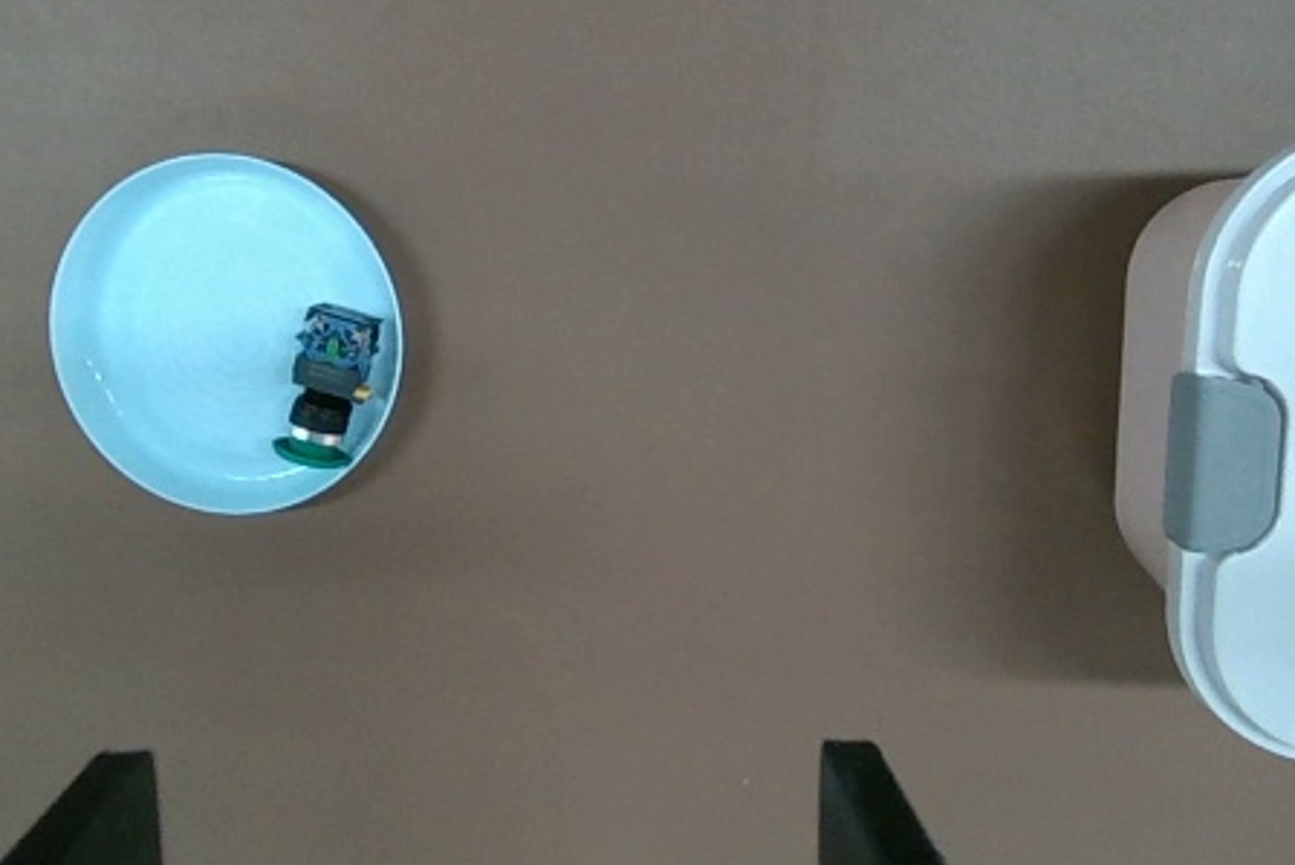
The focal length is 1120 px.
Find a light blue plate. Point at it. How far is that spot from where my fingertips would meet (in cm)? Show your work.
Where the fingertips would meet: pixel (496, 766), depth: about 16.4 cm
Light blue plate: pixel (195, 270), depth: about 57.6 cm
Ahead = object depth - fingertip depth = 57.6 - 16.4 = 41.2 cm
Right of the fingertips: about -18.1 cm
Down from the fingertips: about -9.9 cm
Straight-line distance = sqrt(ahead^2 + right^2 + down^2) = sqrt(41.2^2 + (-18.1)^2 + (-9.9)^2) = 46.1 cm
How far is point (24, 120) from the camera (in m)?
0.57
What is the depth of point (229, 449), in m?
0.59
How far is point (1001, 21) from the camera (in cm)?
52.2
